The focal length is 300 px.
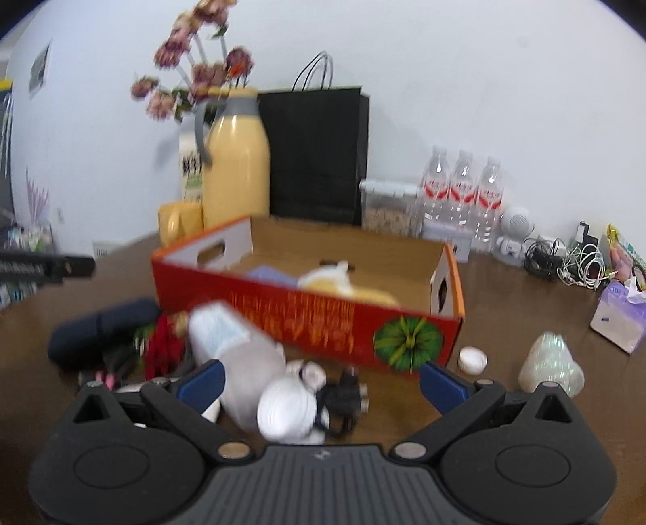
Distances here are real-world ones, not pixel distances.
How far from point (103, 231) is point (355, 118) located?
1177mm

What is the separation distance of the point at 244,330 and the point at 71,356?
19.6 cm

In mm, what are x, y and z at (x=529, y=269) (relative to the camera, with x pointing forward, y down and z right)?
(547, -48, 452)

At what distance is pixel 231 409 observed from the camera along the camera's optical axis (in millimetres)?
190

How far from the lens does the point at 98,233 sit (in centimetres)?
107.0

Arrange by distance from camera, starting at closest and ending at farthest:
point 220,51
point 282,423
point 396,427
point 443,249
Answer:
point 282,423, point 396,427, point 443,249, point 220,51

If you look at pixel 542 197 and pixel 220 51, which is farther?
pixel 220 51

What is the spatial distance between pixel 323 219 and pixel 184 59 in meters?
0.707

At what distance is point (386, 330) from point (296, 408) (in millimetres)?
103

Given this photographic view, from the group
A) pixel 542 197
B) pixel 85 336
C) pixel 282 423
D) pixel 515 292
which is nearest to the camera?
pixel 282 423

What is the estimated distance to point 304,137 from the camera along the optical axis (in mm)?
573

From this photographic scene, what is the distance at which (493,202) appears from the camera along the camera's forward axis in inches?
21.65

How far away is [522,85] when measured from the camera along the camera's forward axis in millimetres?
450

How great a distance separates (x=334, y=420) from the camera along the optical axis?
21.1 centimetres

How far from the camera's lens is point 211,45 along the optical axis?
0.610 m

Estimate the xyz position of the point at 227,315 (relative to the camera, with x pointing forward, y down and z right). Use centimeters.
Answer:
(21.6, 1.7, -7.1)

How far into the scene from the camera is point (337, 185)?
1.937 ft

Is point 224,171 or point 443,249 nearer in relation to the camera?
point 443,249

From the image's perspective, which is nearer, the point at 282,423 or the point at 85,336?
the point at 282,423

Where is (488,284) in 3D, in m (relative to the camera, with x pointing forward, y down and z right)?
(0.463, -0.013, 0.283)

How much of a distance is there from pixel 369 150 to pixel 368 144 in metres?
0.051

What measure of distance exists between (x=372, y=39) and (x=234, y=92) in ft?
1.192

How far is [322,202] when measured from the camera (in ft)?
2.020
